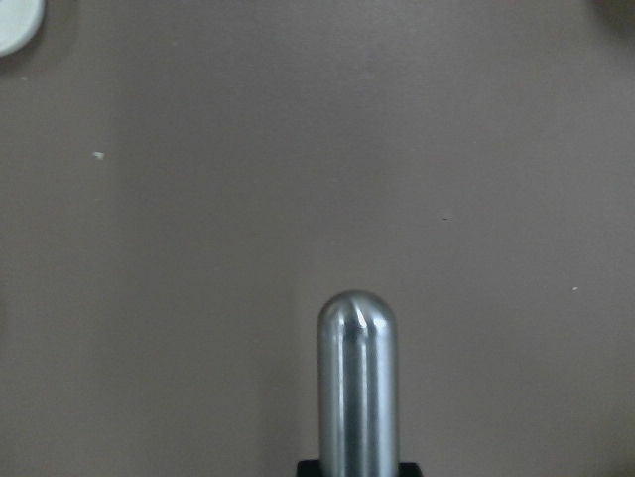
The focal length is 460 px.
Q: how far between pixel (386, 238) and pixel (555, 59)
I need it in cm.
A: Estimated: 15.4 cm.
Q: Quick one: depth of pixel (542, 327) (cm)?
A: It's roughly 29.1 cm from the lens.
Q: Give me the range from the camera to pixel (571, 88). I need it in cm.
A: 28.7 cm, roughly.
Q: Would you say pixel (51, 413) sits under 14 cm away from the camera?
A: no
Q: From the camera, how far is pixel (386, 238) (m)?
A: Roughly 0.289 m from the viewpoint.
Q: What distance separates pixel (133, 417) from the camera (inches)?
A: It's about 11.5 in away.
